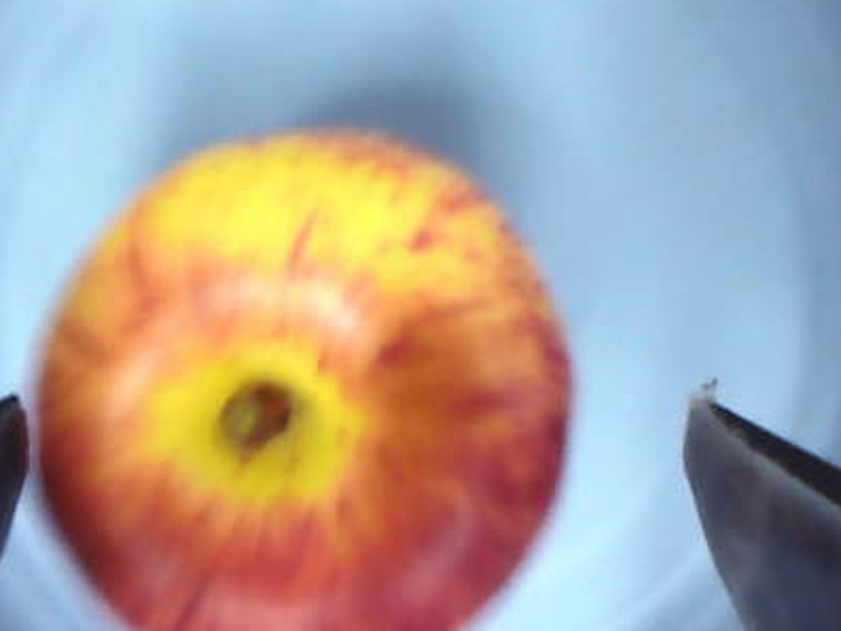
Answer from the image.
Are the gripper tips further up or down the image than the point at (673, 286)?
down
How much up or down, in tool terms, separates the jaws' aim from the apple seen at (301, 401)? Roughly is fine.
up: 15 mm
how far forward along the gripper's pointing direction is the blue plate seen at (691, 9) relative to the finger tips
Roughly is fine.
roughly 61 mm
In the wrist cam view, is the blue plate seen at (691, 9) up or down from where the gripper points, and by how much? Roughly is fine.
up: 48 mm
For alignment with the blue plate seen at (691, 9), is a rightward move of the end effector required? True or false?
true
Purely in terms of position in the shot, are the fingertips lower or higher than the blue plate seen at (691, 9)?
lower
